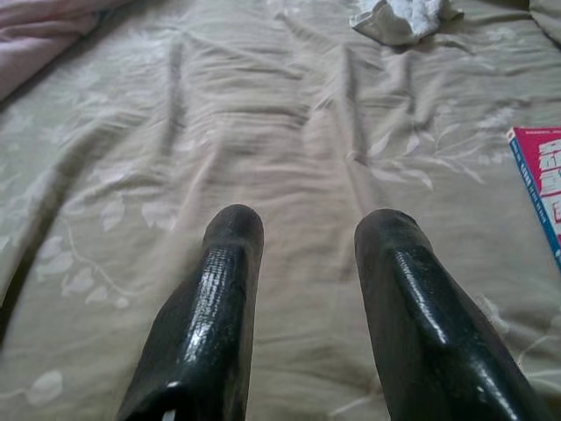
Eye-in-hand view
Checking: how far is the surface at (146, 214) from the surface at (360, 41)?
a: 39 centimetres b: 61 centimetres c: 25 centimetres
Answer: a
Checking: how far is the surface at (135, 69) from the surface at (340, 141)?
a: 55 centimetres b: 15 centimetres c: 28 centimetres
Answer: c
Checking: how far is the surface at (387, 174) from the surface at (296, 301)?
a: 48 centimetres b: 16 centimetres c: 28 centimetres d: 84 centimetres
Answer: b
Depth to the surface at (456, 103), please.
a: 43 centimetres b: 20 centimetres
Answer: a
Is the surface at (360, 41) or is the surface at (340, 141) the farther one from the camera?
a: the surface at (340, 141) b: the surface at (360, 41)
Answer: b
